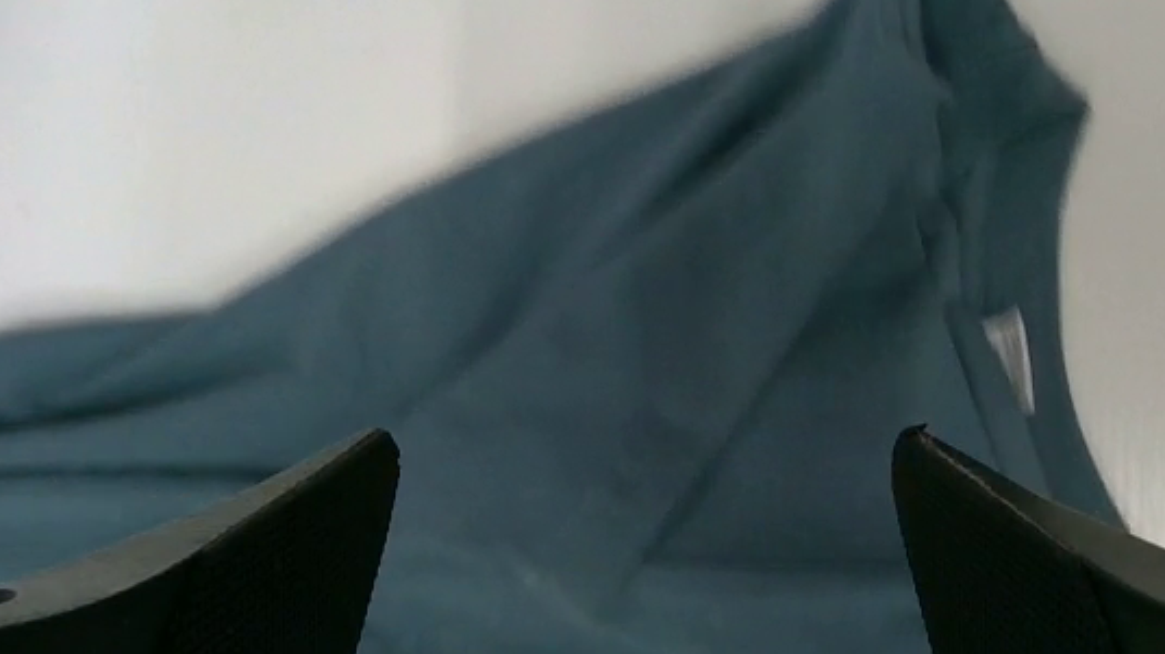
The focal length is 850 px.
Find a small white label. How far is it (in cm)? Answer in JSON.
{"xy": [1009, 357], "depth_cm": 25.5}
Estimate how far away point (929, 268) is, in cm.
25.9
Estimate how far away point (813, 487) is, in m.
0.26
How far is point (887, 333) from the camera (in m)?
0.26
